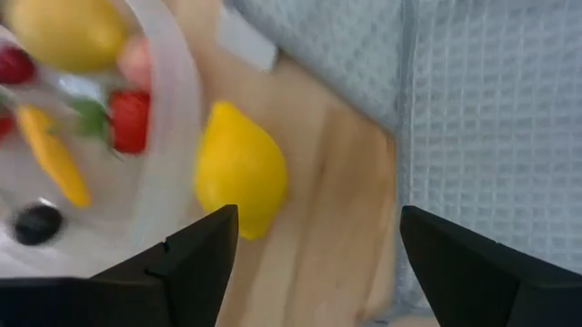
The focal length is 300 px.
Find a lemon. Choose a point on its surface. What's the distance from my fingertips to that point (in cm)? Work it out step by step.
Where the fingertips would meet: pixel (320, 216), depth ≈ 11.0 cm
Lemon: pixel (241, 168), depth ≈ 12.3 cm
Forward = object depth − fingertip depth = 12.3 − 11.0 = 1.3 cm
Right of the fingertips ≈ -3.2 cm
Down from the fingertips ≈ -1.7 cm
Distance = √(forward² + right² + down²) = √(1.3² + (-3.2)² + (-1.7)²) = 3.8 cm
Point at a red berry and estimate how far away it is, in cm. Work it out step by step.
Pixel: (128, 101)
Opposite edges: (129, 91), (129, 153)
Size in the image = 153 − 91 = 62 px
Real size ≈ 3.0 cm
Depth = focal length × real size ÷ size in the image = 300 × 3.0 ÷ 62 = 14.5 cm
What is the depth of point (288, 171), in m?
0.162
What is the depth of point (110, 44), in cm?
13.2
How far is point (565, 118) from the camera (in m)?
0.131
